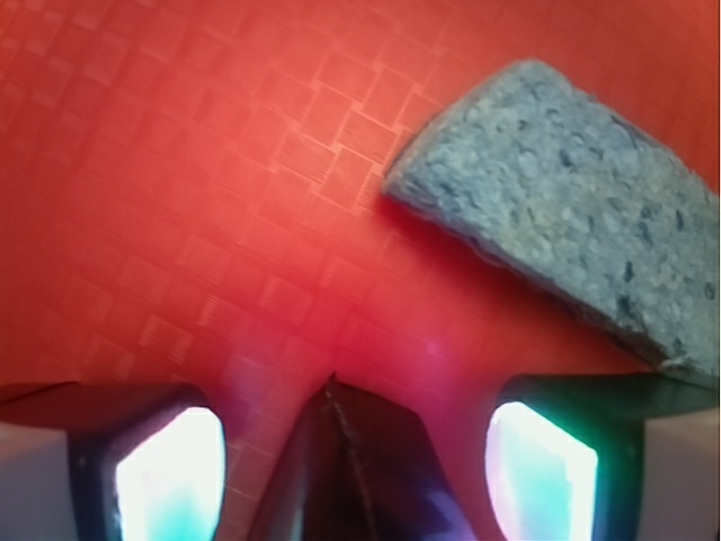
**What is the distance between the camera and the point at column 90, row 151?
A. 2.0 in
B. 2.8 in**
B

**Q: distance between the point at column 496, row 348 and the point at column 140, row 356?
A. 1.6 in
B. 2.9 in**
B

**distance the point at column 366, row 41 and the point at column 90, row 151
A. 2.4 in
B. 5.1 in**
A

